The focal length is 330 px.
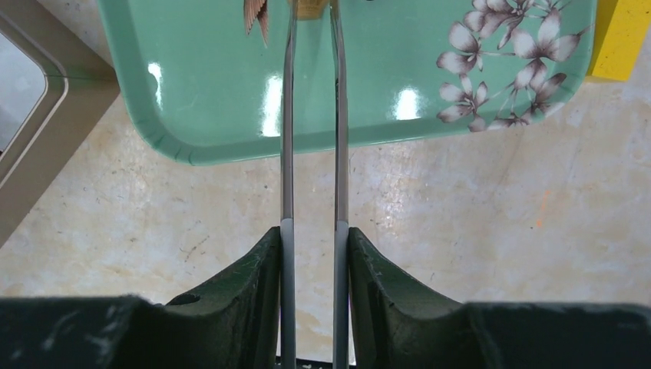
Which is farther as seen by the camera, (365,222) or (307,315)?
(307,315)

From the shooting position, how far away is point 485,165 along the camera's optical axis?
9.88 inches

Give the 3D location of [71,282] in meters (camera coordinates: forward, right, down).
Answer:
(0.281, -0.218, 0.082)

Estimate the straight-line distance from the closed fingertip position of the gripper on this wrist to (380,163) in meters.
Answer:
0.118

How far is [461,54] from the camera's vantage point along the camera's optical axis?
226 mm

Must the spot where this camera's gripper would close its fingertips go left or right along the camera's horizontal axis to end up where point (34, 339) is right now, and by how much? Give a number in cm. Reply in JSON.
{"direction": "left", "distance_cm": 2.4}

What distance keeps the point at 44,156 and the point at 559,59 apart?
0.354 meters

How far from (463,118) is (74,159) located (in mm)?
292

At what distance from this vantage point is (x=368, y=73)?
9.05 inches

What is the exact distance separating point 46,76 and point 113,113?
6.5 cm

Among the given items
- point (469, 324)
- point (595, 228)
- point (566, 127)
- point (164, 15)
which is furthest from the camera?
point (595, 228)

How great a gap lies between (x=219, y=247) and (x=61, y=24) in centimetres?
19.2

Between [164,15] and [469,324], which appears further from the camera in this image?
[164,15]

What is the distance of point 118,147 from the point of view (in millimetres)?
249

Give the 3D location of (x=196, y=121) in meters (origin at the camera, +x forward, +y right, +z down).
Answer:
(0.240, -0.093, -0.047)

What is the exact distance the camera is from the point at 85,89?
0.668ft

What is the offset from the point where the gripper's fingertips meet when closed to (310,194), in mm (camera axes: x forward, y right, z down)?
(109, -8, -15)

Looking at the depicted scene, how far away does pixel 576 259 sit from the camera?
271 mm

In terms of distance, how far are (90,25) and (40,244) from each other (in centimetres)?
18.1

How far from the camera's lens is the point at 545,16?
219 mm

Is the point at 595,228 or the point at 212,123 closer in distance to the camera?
the point at 212,123

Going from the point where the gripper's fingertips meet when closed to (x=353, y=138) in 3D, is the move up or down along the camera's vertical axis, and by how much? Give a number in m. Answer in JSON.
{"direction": "up", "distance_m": 0.054}

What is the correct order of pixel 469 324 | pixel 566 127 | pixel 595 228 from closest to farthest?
pixel 469 324, pixel 566 127, pixel 595 228

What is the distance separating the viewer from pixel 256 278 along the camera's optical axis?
8.7 centimetres

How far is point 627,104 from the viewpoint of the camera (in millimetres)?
238

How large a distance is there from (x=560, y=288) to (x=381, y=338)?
0.953 feet

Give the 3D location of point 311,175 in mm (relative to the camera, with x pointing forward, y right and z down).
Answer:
(254, -11, -8)
